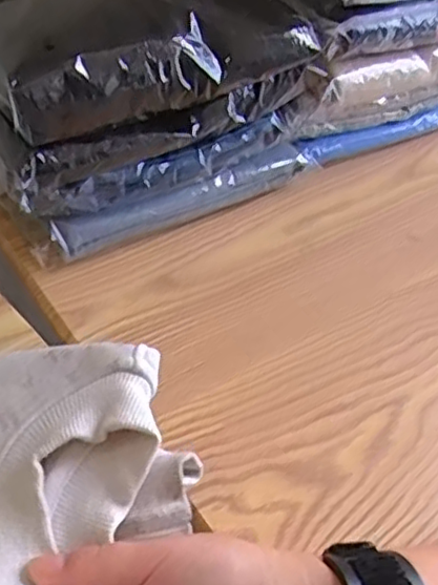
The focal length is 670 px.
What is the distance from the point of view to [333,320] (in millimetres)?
531

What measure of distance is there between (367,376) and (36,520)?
0.27m

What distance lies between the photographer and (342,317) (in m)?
0.53

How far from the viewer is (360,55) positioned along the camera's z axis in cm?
59.6

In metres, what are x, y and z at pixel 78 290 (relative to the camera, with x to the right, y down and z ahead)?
(-0.112, -0.002, 0.538)

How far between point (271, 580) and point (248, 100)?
398mm

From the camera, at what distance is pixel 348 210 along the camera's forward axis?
63.2 centimetres

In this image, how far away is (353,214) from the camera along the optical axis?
62.7 cm

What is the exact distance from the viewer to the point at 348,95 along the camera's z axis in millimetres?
618

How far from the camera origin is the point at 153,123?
52.8 centimetres

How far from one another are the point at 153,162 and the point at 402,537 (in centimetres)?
33.1

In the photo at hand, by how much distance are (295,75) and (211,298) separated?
0.21m

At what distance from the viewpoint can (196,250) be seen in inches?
22.85

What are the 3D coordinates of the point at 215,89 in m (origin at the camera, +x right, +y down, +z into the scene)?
(-0.002, -0.158, 0.516)

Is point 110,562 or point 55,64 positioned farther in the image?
point 55,64

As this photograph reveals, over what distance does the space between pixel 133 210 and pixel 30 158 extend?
10.1 centimetres

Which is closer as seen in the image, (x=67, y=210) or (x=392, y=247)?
(x=67, y=210)

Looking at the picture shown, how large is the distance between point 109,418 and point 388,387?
239 mm

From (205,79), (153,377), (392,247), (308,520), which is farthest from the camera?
(392,247)

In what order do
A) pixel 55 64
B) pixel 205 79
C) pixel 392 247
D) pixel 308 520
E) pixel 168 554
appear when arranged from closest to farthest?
pixel 168 554
pixel 308 520
pixel 55 64
pixel 205 79
pixel 392 247

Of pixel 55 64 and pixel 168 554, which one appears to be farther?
pixel 55 64

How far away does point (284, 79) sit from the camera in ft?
1.86

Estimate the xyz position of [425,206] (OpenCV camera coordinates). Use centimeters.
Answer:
(19.7, -8.2, 63.5)
